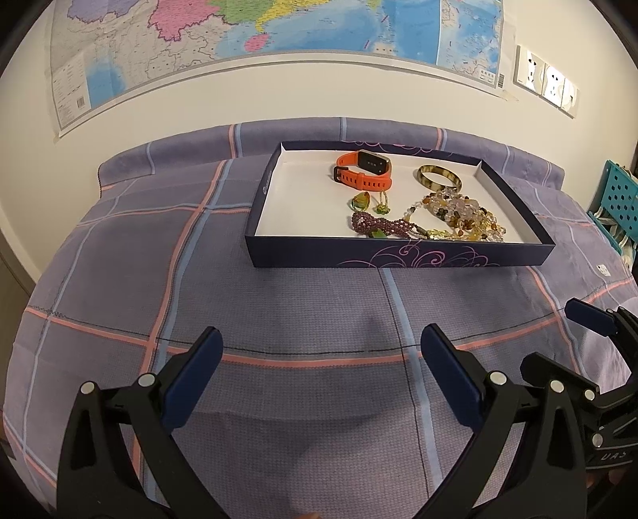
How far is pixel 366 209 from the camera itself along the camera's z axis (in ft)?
0.765

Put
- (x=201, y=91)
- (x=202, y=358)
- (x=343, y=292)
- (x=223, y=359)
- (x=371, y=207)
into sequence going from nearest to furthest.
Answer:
(x=202, y=358) < (x=223, y=359) < (x=343, y=292) < (x=371, y=207) < (x=201, y=91)

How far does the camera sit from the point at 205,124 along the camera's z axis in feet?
1.088

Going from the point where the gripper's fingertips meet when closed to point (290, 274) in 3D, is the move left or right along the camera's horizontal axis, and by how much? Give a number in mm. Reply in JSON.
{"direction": "left", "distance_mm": 22}

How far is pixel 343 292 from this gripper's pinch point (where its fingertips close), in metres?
0.045

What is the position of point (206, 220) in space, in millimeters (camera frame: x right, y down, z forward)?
(-113, -36, 223)

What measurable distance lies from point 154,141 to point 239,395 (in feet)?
1.415

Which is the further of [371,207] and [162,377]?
[371,207]

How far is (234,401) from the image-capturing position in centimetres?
11.5

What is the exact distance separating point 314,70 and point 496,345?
0.398m

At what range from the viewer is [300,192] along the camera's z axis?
25.5 cm

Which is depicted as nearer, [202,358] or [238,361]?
[202,358]

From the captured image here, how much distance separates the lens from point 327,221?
0.223 metres

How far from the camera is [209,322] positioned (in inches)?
5.91

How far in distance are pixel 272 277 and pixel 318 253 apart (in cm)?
3.8

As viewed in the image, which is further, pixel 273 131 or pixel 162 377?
pixel 273 131

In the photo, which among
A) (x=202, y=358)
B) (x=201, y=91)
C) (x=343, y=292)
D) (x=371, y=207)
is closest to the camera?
(x=202, y=358)

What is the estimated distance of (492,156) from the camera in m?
0.354

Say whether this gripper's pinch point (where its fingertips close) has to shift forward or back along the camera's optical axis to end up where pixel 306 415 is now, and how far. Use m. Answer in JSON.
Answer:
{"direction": "back", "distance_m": 0.018}

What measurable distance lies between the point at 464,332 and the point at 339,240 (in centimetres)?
11.1

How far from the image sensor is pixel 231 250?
19.7 centimetres

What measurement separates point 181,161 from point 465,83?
504 mm

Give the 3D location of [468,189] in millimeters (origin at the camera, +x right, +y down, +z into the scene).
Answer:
(199, -91, 278)

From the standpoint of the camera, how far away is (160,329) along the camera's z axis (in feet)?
0.467

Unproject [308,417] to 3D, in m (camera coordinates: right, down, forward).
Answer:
(-0.007, 0.086, 0.112)

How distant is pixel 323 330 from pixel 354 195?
155mm

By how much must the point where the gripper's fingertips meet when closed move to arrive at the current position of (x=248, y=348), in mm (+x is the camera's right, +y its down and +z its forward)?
(-44, 21, 9)
